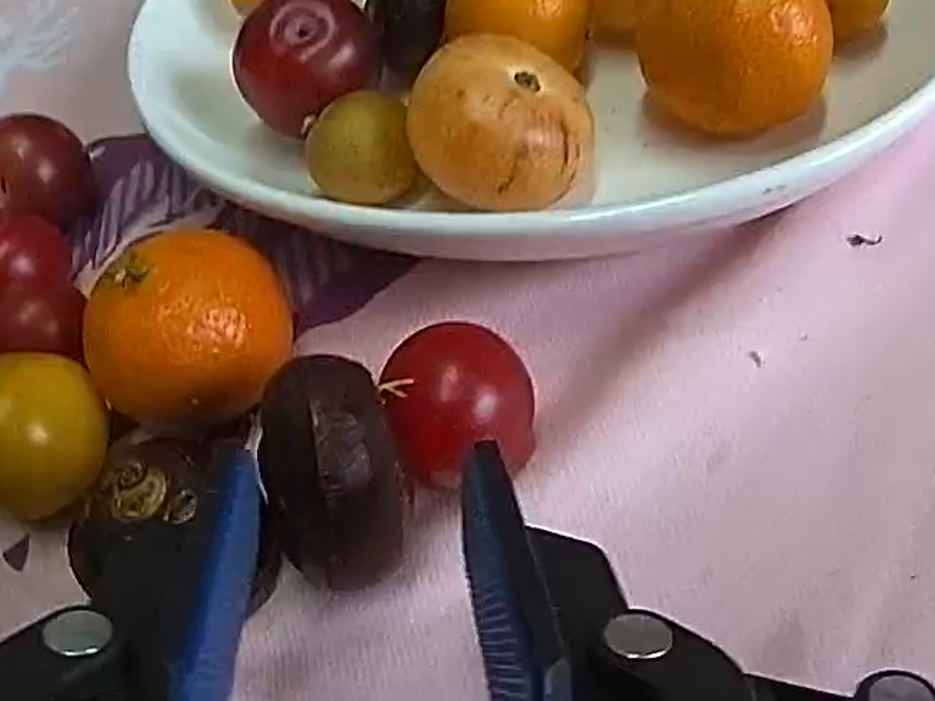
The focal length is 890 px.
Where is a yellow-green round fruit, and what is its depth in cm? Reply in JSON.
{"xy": [22, 434], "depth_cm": 16.9}
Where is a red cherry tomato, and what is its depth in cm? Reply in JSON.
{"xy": [457, 400], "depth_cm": 15.0}
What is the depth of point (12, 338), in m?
0.199
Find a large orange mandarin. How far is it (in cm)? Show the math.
Pixel: (188, 326)
Endpoints: (83, 336), (291, 312)
Span in the image = sqrt((291 - 83)**2 + (336 - 312)**2) = 209 px
Real span ~ 4.4 cm
Depth = focal length * real span / span in the image = 890 * 4.4 / 209 = 18.7 cm
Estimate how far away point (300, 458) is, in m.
0.137
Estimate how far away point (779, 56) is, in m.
0.171
